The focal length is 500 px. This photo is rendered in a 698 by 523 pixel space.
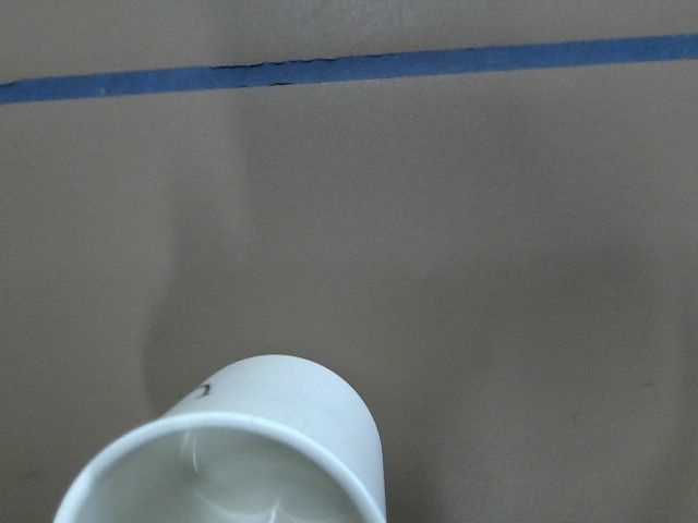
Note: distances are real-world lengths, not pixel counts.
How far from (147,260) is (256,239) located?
0.160ft

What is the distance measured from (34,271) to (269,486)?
0.460ft

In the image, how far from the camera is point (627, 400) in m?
0.213

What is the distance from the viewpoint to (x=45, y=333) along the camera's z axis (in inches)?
8.77

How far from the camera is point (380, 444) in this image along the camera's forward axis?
20.8cm

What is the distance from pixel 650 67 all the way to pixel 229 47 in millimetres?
175

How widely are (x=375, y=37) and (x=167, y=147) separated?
0.328 feet

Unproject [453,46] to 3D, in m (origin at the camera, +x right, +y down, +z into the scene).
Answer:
(0.043, -0.089, 0.209)

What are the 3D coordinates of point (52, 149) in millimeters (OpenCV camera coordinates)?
(-129, -48, 219)

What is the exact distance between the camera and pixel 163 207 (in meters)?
0.218

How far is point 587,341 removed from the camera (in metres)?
0.212

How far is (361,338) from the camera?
21.7cm

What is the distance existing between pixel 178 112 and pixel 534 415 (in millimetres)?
200

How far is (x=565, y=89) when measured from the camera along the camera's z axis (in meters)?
0.208

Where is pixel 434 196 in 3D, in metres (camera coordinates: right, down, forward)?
(0.035, -0.027, 0.212)

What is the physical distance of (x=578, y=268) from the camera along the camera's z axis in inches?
8.31

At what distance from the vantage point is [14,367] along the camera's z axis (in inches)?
8.83

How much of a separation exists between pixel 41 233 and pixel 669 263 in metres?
0.268
